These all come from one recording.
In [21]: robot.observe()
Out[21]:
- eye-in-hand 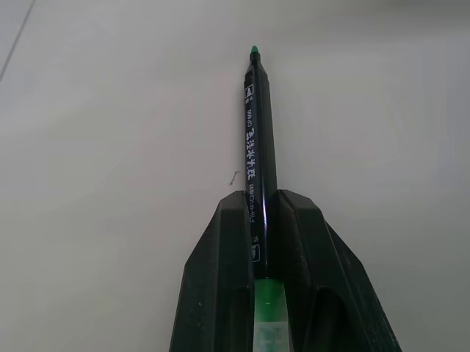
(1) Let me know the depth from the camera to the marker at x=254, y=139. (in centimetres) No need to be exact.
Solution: 11 cm.
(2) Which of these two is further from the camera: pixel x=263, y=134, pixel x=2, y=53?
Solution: Pixel x=2, y=53.
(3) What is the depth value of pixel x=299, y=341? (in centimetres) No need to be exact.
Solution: 7 cm.
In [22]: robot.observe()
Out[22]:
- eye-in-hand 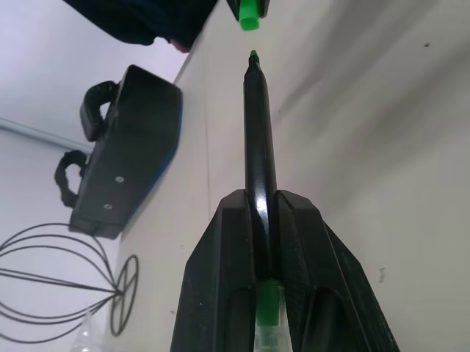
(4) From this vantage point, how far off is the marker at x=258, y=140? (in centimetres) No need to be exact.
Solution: 10 cm.
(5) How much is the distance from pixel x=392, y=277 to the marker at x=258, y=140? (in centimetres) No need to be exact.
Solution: 9 cm.
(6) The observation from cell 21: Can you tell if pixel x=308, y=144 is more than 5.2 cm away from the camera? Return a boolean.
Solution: True
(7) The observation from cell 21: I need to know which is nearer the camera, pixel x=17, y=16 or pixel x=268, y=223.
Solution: Pixel x=268, y=223.
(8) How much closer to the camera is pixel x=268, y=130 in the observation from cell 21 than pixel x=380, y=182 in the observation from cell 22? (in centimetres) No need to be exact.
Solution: 4 cm.
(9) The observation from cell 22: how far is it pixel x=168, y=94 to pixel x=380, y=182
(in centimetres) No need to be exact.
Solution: 47 cm.
